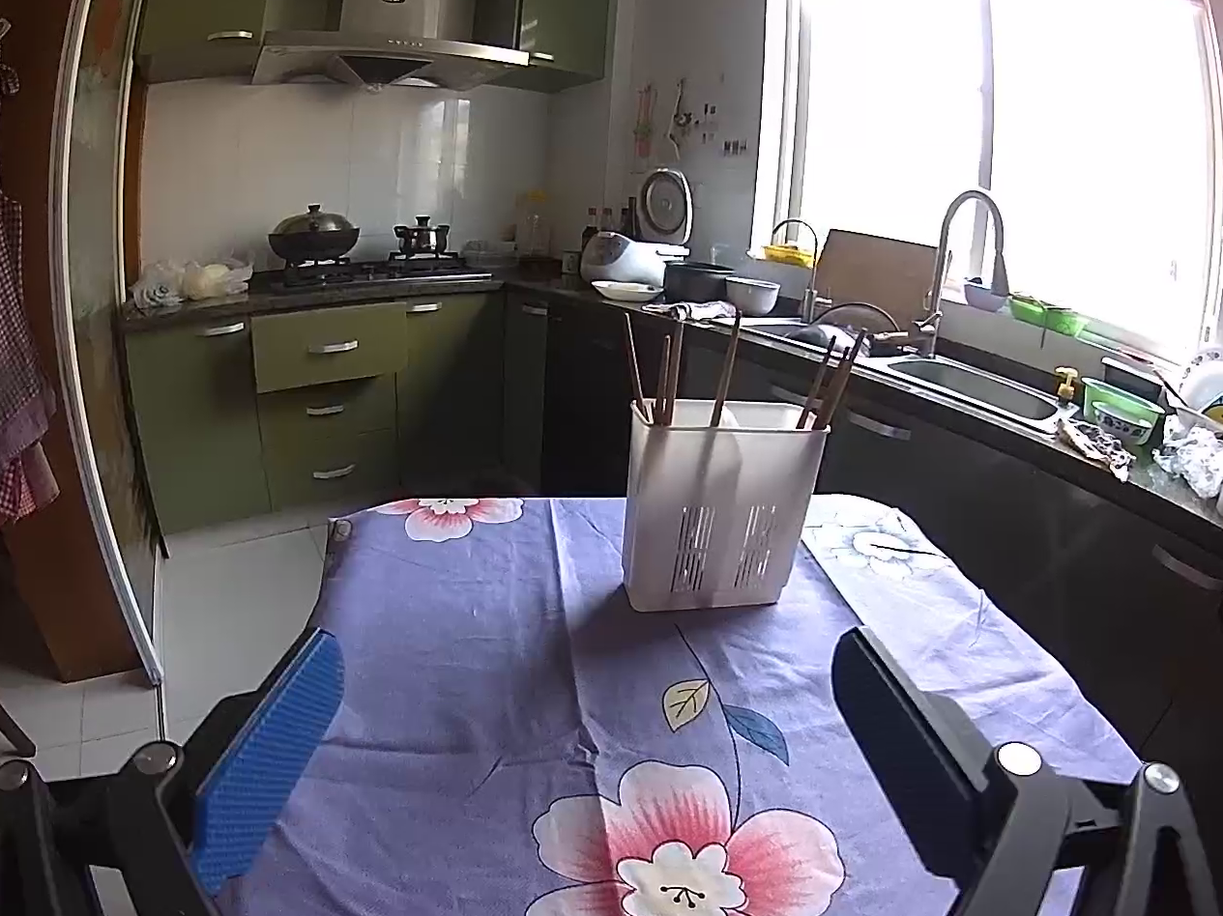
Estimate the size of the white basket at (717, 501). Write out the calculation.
Physical size ≈ 16.5 cm
Opposite edges: (717, 606), (730, 403)
Apparent size = √((730 − 717)² + (606 − 403)²) = 203 px
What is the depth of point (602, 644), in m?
0.430
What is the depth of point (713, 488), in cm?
42.4
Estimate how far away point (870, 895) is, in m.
0.229
